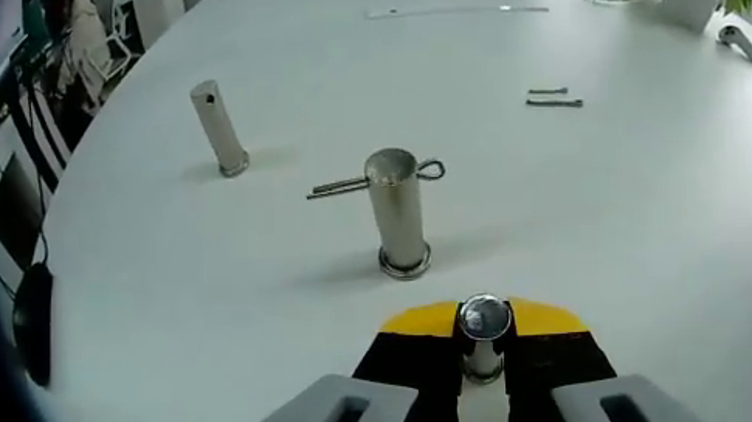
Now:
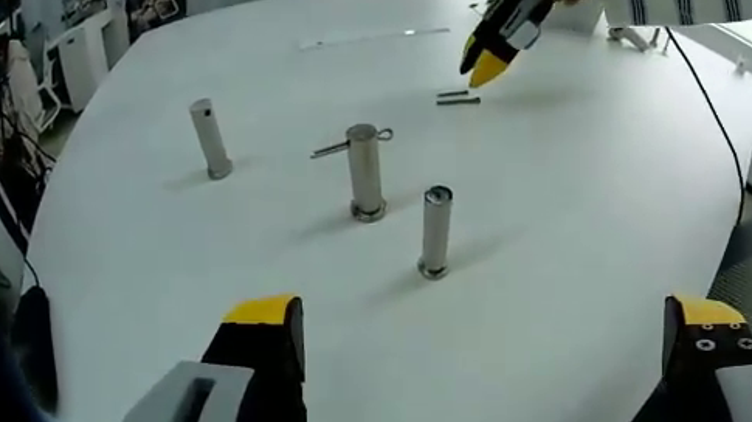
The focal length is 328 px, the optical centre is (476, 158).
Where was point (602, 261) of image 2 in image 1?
[700, 369]
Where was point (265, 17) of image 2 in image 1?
out of view
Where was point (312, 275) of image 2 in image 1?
[311, 340]
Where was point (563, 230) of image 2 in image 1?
[664, 319]
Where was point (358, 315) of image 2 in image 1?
hidden
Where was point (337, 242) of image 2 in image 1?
[352, 300]
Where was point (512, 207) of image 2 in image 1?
[606, 277]
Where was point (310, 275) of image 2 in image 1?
[309, 340]
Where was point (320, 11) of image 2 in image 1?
out of view
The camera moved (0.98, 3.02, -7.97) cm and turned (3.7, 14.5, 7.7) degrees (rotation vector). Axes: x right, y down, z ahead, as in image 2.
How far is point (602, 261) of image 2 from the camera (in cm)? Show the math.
Match in image 1: (700, 369)
Lens distortion: too large to triangulate
Depth: about 21.6 cm
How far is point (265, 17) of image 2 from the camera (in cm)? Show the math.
Match in image 1: out of view, so can't triangulate
Depth: about 59.4 cm
